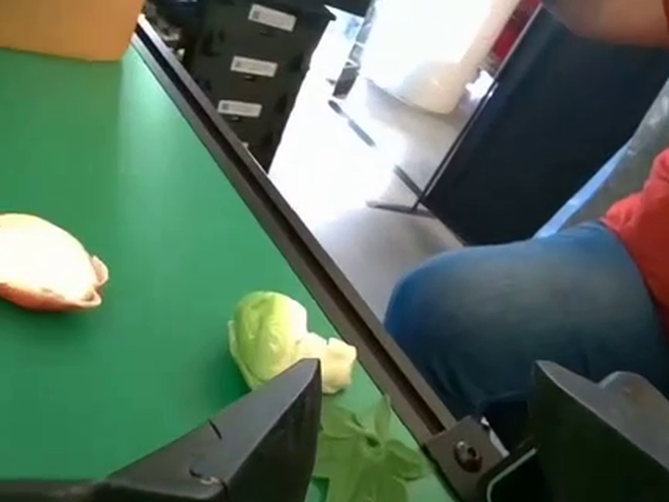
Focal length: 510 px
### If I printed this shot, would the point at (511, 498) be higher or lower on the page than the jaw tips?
Lower.

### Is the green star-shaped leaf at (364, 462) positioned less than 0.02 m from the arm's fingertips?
No.

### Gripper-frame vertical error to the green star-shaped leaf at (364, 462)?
Down: 0.031 m.

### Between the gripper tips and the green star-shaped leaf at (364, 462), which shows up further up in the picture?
The gripper tips.

